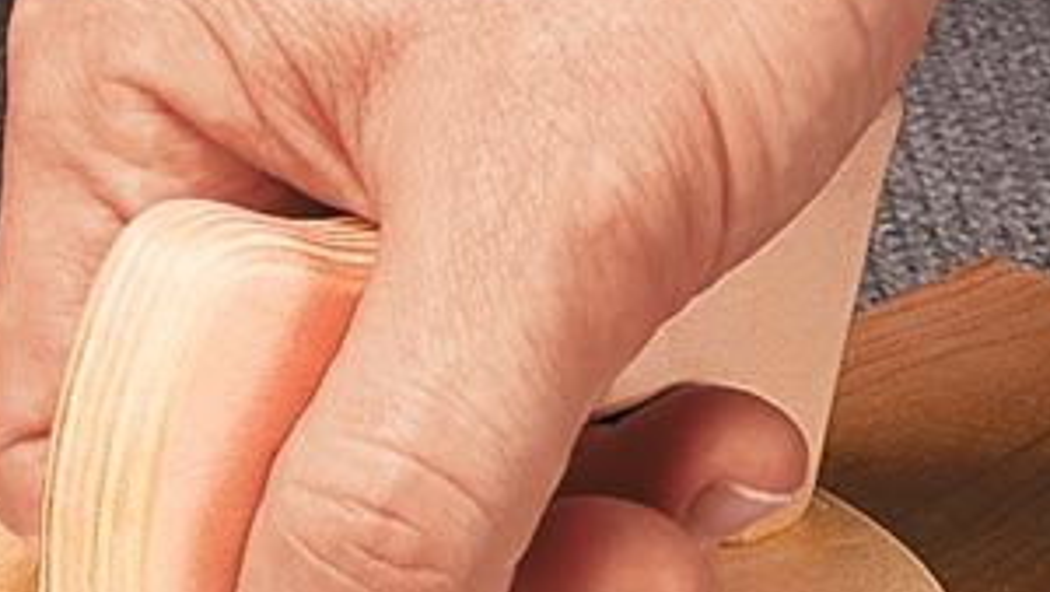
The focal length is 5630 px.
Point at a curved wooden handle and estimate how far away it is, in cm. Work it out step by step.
Position in the image: (225, 422)
Endpoints: (43, 569), (883, 162)
Apparent size = √((883 - 43)² + (569 - 162)²) = 933 px
True size ≈ 12.5 cm
Distance from the camera = focal length × true size / apparent size = 5630 × 12.5 / 933 = 75.4 cm
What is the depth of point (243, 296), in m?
0.740
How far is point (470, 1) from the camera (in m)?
0.735
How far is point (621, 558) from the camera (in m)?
0.779
